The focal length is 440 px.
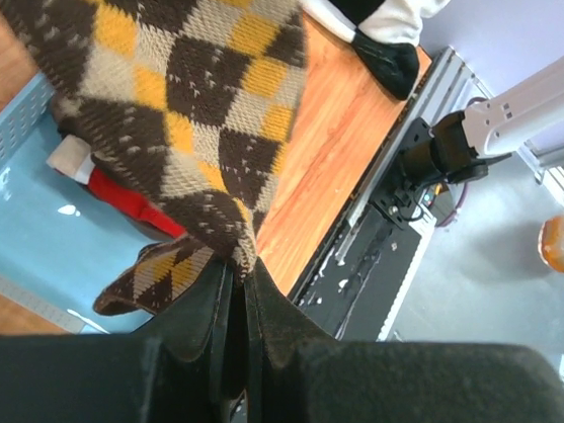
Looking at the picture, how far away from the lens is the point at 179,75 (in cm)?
10.9

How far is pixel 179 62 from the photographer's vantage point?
10.7cm

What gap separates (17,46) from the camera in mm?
417

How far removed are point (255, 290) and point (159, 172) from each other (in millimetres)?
37

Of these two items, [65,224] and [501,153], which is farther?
[501,153]

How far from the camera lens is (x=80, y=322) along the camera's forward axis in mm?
318

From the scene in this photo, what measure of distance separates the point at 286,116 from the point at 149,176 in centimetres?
4.4

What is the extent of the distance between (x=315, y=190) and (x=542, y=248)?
48.6cm

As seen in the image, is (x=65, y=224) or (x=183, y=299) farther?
(x=65, y=224)

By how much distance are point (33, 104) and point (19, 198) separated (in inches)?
3.50

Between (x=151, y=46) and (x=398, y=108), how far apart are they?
26.24 inches

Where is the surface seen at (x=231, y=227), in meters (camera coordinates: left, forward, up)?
(0.014, 0.116, -0.004)

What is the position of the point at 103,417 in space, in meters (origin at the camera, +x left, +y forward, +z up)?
(0.012, 0.029, -0.014)

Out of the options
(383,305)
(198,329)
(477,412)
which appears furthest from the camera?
(383,305)

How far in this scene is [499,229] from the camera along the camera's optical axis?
78.0 cm

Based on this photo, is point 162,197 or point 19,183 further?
point 19,183

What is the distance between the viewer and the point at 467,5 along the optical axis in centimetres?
78.6

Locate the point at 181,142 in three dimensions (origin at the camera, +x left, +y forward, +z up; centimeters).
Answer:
(2.6, 11.1, 1.8)

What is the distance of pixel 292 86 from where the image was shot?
125 mm

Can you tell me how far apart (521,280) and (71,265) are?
714 millimetres

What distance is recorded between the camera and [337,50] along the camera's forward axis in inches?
26.63

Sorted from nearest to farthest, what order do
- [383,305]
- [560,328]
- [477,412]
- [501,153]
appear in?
[477,412] < [501,153] < [383,305] < [560,328]

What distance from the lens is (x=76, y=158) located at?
1.237 feet
